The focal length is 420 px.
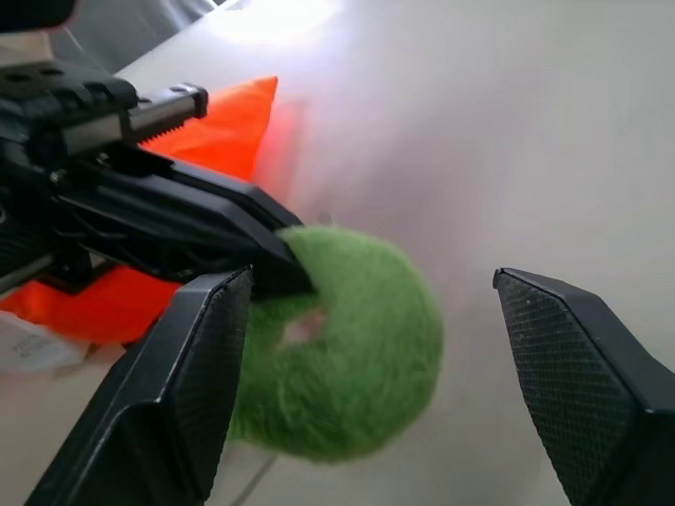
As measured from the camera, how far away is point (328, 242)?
106mm

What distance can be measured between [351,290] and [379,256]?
11mm

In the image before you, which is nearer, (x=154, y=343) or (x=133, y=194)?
(x=154, y=343)

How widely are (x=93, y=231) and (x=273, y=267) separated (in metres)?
0.05

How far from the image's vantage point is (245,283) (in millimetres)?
97

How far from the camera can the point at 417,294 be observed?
9.7cm

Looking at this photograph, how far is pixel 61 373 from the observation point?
18.9 cm

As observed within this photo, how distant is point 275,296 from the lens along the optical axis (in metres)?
0.11

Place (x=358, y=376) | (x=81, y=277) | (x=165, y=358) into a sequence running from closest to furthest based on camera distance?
(x=165, y=358)
(x=358, y=376)
(x=81, y=277)

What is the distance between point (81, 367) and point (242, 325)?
5.33 inches

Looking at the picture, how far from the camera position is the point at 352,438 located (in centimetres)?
8.7

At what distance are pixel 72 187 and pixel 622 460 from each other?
0.13m

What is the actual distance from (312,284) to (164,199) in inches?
1.69

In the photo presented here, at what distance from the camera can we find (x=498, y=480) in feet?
0.28

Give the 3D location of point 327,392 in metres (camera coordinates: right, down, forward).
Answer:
(-0.001, 0.030, 0.090)

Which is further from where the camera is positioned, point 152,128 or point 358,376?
point 152,128

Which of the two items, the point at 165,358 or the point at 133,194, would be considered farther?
the point at 133,194

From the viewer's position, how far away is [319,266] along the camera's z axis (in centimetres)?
10.4

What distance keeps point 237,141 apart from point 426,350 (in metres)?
0.17

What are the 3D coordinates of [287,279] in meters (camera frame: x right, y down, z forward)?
(-0.011, 0.007, 0.104)

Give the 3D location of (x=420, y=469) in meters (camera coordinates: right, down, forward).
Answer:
(0.020, 0.050, 0.095)

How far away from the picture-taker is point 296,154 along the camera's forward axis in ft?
0.75

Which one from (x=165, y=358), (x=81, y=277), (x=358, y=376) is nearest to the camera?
(x=165, y=358)
